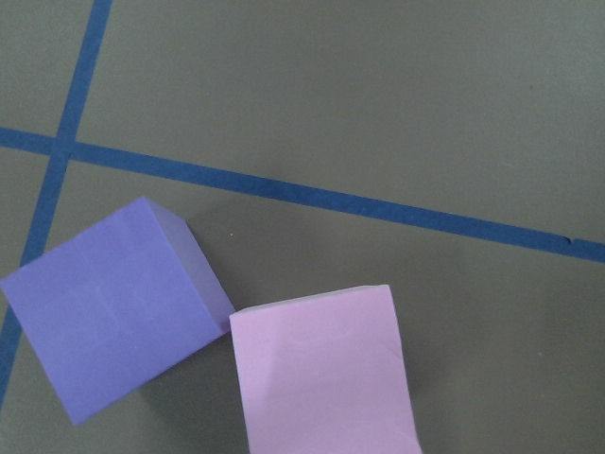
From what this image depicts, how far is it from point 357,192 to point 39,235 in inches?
6.52

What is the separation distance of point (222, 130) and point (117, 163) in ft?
0.188

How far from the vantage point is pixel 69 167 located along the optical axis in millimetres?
229

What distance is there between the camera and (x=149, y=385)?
21.7 cm

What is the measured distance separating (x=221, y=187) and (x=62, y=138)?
0.289ft

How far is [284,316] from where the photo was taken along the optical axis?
0.158 m

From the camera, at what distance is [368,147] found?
233mm

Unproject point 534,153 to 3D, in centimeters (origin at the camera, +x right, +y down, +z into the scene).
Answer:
(12.4, -4.0, 23.4)

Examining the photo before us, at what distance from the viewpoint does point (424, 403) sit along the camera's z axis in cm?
21.7

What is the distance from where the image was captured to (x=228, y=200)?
0.748 feet

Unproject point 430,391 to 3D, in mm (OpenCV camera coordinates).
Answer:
(64, 81, 218)

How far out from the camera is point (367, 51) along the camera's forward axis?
0.786ft

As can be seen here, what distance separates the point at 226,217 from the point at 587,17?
0.230m

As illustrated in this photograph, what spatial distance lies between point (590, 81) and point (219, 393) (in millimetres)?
258

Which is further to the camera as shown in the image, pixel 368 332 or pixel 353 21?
pixel 353 21

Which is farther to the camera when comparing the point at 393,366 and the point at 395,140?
the point at 395,140

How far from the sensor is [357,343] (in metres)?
0.157

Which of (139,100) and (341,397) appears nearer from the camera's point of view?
(341,397)

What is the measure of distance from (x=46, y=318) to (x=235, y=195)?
0.103 metres

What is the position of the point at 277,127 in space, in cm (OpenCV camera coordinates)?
(-1.3, -5.4, 23.3)

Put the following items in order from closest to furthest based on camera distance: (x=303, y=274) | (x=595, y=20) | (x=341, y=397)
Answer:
(x=341, y=397) < (x=303, y=274) < (x=595, y=20)

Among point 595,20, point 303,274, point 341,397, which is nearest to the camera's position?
point 341,397

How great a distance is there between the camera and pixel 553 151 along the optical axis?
23.4cm
